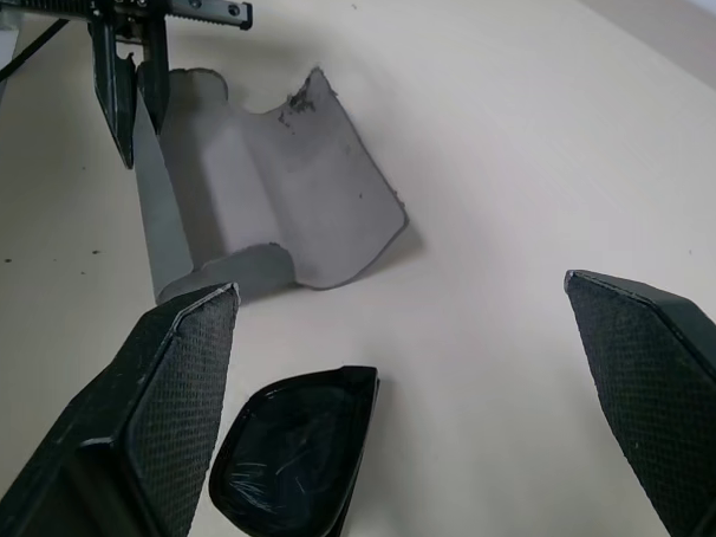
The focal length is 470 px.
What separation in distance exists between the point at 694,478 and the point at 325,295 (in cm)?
16.6

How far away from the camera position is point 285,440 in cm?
15.1

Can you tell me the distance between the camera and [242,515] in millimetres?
135

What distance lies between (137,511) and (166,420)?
1.2 cm

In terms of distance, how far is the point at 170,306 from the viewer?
3.08 inches

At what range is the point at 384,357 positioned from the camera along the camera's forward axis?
0.643 feet

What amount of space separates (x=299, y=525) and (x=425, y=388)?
7.4 cm

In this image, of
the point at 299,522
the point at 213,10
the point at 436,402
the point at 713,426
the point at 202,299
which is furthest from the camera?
the point at 213,10

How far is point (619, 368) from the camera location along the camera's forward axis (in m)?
0.082

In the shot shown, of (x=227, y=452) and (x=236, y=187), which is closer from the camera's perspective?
(x=227, y=452)

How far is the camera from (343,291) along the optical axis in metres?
0.220

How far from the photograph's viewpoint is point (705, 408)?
0.062 metres

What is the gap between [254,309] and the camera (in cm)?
20.9

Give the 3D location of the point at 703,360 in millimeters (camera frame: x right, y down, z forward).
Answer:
(48, 13, 63)

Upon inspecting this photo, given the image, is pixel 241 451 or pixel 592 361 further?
pixel 241 451

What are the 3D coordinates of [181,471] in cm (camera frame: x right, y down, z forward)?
(-2.7, 3.0, 6.9)

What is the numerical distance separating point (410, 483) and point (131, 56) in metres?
0.249

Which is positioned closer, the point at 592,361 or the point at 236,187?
the point at 592,361

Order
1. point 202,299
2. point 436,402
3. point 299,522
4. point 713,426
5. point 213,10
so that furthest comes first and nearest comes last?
1. point 213,10
2. point 436,402
3. point 299,522
4. point 202,299
5. point 713,426

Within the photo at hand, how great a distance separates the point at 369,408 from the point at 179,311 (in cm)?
10.3

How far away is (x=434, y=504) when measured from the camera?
0.519 feet

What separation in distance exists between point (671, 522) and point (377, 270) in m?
0.171

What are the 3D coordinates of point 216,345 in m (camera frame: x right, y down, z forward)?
(-0.027, 0.015, 0.088)
